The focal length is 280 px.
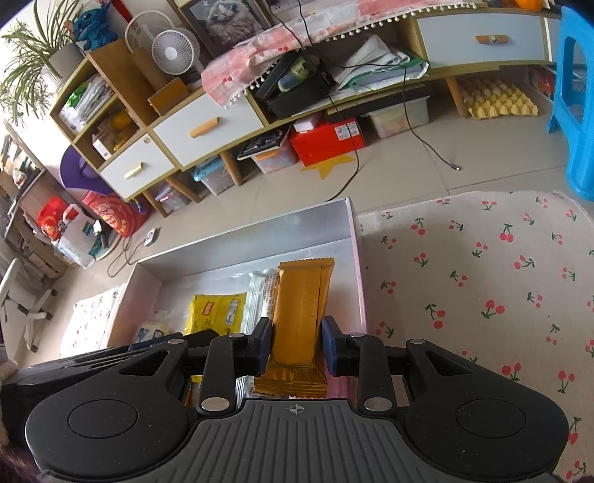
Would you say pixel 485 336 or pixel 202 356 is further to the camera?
pixel 485 336

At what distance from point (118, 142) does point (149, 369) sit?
1.205 meters

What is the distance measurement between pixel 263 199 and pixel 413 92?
60.4 cm

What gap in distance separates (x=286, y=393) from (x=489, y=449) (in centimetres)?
9.7

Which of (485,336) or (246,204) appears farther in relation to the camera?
(246,204)

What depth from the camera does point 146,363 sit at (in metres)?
0.074

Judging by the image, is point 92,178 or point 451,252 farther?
point 92,178

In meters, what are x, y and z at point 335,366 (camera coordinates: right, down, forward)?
(0.013, 0.038, 0.090)

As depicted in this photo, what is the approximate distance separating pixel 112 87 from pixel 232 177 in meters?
0.591

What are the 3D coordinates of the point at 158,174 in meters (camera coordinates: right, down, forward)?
(-0.555, -0.323, 0.969)

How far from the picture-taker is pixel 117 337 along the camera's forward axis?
23.5cm

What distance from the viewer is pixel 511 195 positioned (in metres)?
0.187

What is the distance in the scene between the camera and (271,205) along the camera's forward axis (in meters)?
0.882

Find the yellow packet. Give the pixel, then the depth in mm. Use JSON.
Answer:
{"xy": [216, 310], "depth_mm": 217}

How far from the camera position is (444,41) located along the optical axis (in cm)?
51.5

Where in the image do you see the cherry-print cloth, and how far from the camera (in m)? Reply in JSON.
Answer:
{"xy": [483, 282], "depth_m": 0.163}

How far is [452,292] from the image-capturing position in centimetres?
17.0

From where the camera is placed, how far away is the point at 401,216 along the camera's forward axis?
0.750ft

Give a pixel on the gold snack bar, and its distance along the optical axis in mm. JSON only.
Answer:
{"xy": [301, 297], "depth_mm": 134}

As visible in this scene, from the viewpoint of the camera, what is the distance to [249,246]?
0.253m
